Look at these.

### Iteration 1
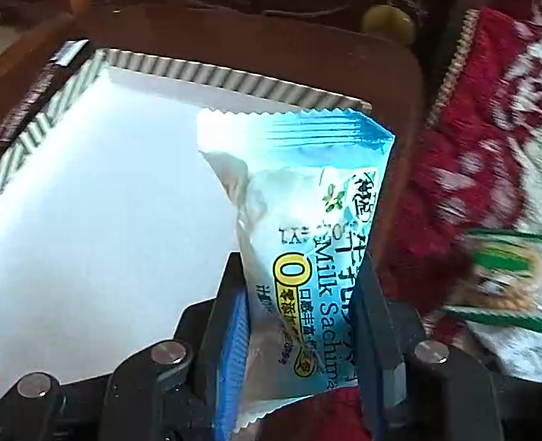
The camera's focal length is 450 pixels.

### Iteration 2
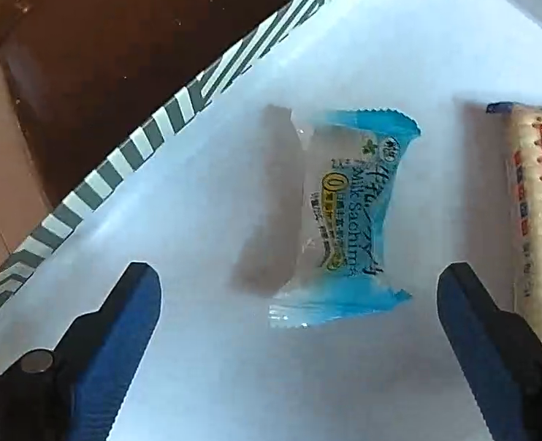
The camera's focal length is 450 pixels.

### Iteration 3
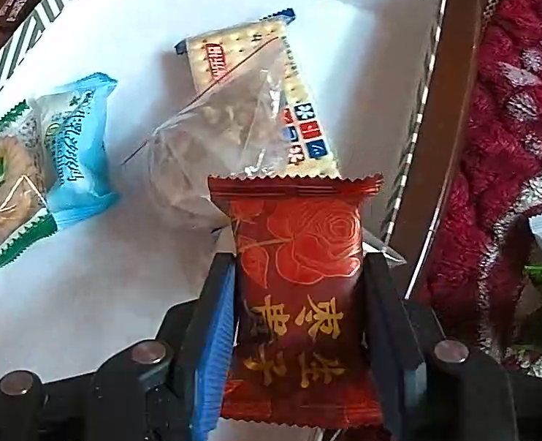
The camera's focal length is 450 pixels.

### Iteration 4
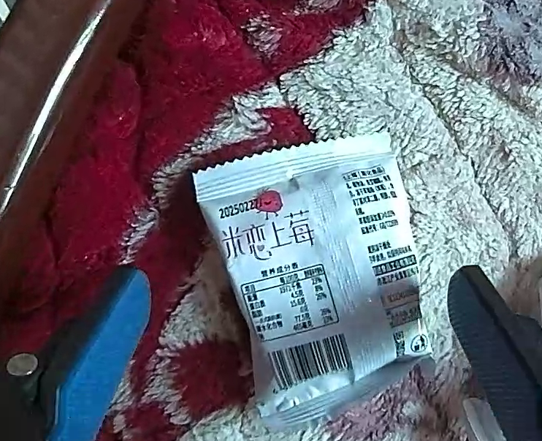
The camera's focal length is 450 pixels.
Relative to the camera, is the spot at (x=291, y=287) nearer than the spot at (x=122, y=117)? Yes
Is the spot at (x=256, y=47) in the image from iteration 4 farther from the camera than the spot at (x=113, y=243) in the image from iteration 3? No
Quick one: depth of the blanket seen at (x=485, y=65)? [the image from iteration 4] 14.3 centimeters
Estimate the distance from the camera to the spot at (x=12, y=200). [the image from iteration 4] 13.1 centimeters
